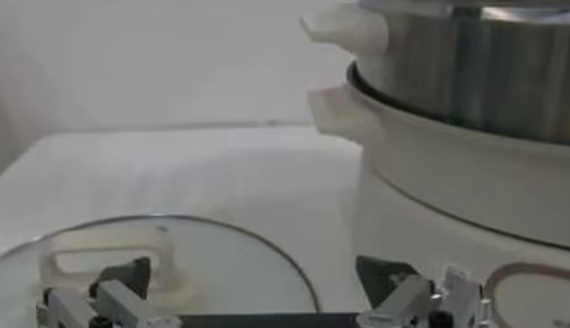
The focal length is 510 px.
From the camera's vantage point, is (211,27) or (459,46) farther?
(211,27)

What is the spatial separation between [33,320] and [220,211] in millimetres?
199

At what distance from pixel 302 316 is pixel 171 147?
1.635 feet

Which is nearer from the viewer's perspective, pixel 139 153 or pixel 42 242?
pixel 42 242

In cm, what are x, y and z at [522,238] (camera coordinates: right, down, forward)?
(12.4, 3.9, 28.7)

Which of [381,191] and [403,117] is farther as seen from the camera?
[381,191]

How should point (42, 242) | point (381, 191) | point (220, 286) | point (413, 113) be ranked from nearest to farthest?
point (413, 113)
point (381, 191)
point (220, 286)
point (42, 242)

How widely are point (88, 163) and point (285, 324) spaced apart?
0.497m

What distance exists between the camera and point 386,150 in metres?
0.332

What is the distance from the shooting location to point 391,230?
13.77 inches

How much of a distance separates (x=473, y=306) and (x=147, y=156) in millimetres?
499

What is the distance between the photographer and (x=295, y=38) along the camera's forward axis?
0.676 meters

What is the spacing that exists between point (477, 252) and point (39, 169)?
491 millimetres

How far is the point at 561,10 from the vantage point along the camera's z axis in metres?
0.231

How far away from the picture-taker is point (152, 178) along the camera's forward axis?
0.561 metres

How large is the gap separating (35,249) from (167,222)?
118mm

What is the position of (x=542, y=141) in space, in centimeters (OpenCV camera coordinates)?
(12.0, -1.1, 25.4)

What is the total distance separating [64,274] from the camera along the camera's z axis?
33.1 centimetres

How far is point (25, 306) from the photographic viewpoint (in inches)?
14.08

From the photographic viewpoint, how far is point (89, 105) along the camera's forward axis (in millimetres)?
689

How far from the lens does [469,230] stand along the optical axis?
301mm

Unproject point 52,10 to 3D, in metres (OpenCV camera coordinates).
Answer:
(-0.306, -0.202, 0.636)

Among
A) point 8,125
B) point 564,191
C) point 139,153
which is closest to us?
point 564,191
